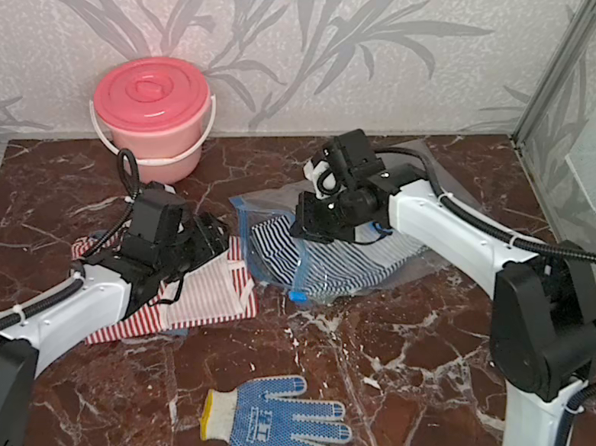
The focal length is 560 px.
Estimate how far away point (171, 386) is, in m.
0.886
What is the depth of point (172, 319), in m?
0.922
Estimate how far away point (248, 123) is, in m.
1.247
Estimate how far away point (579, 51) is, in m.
1.064
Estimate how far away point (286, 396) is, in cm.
87.1
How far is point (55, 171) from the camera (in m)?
1.177
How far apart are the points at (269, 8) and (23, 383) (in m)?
0.795
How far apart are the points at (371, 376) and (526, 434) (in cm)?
31.9
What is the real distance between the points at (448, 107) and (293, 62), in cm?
37.0
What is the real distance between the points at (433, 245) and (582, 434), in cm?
46.7
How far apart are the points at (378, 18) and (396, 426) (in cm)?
71.1
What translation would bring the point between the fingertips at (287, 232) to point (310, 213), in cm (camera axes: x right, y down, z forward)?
2.6, -3.5, -9.6
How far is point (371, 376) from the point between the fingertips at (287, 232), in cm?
26.5
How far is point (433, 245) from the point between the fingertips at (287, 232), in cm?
33.2
